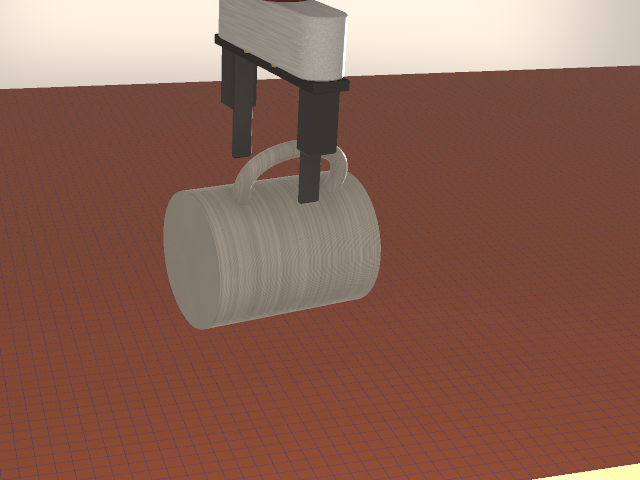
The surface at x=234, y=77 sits 0.71 metres from the camera.
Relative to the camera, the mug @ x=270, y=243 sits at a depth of 0.67 metres.
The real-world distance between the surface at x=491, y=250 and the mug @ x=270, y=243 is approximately 2.86 metres.
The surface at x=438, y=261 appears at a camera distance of 3.38 metres.
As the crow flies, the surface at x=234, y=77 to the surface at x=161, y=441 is 1.82 metres.
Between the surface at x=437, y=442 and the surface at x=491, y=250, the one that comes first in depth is the surface at x=437, y=442.
